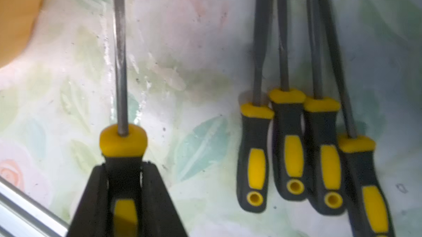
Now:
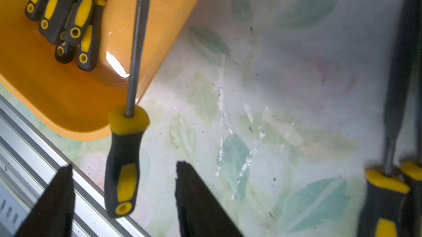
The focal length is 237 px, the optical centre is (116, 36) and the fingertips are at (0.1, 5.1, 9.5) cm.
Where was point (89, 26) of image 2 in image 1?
out of view
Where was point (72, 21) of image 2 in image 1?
out of view
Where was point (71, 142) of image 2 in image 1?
out of view
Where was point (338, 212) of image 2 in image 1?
[222, 151]
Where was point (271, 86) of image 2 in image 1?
[152, 31]
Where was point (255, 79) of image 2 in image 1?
[136, 25]
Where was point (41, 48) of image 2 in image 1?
out of view
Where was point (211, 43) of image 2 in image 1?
out of view
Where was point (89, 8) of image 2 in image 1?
out of view
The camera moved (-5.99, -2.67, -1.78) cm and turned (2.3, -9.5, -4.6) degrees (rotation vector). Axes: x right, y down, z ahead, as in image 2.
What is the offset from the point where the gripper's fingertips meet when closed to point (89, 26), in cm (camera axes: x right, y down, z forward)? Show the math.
Match in image 1: out of view, so can't triangulate
Depth ≈ 19.8 cm
Right of the camera = (x - centre x) * depth / focal length = (89 - 116) * 19.8 / 237 = -2.3 cm
Down from the camera = (y - centre y) * depth / focal length = (26 - 36) * 19.8 / 237 = -0.8 cm
From the fingertips = (right, down, depth) - fingertips = (-2.3, -0.8, 19.8) - (0.1, 5.1, 9.5) = (-2.4, -5.9, 10.3) cm
Is that point where the fingertips would close? no
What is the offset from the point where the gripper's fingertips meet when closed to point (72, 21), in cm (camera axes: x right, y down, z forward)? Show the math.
Match in image 1: out of view, so can't triangulate
Depth ≈ 19.0 cm
Right of the camera = (x - centre x) * depth / focal length = (72 - 116) * 19.0 / 237 = -3.5 cm
Down from the camera = (y - centre y) * depth / focal length = (21 - 36) * 19.0 / 237 = -1.2 cm
From the fingertips = (right, down, depth) - fingertips = (-3.5, -1.2, 19.0) - (0.1, 5.1, 9.5) = (-3.6, -6.3, 9.5) cm
Is that point where the fingertips would close? no
